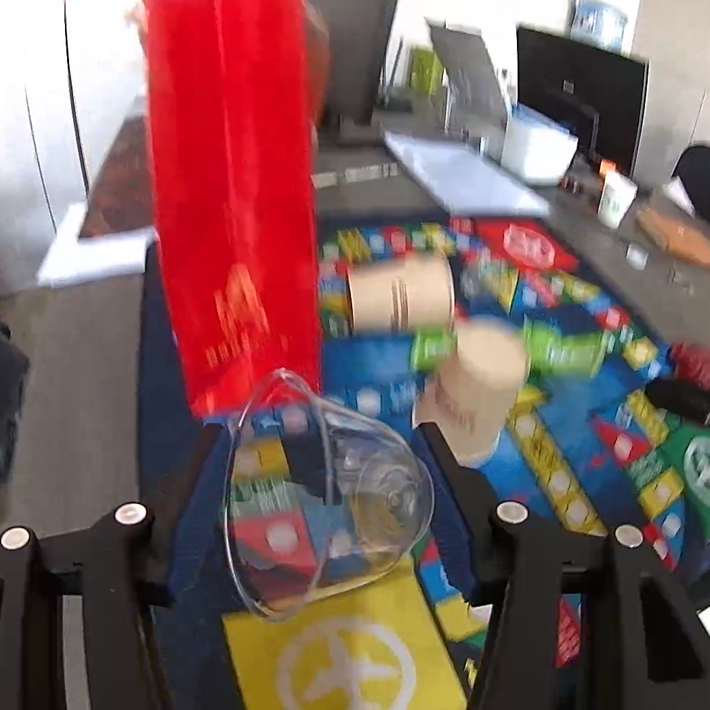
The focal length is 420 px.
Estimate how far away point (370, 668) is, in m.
0.177
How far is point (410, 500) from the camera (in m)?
0.104
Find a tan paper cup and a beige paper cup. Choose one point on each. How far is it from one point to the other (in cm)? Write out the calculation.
Tan paper cup: at (470, 394), depth ≈ 23.5 cm
Beige paper cup: at (402, 293), depth ≈ 33.2 cm
Offset in the image plane ≈ 7.1 cm
Depth offset = 33.2 − 23.5 = 9.7 cm
Straight-line distance = √(offset in the image plane² + depth offset²) = √(7.1² + 9.7²) = 12.0 cm
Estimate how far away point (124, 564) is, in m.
0.058
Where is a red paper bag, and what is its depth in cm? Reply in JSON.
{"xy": [229, 125], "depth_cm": 18.4}
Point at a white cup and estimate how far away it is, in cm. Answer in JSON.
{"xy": [617, 196], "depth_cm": 62.2}
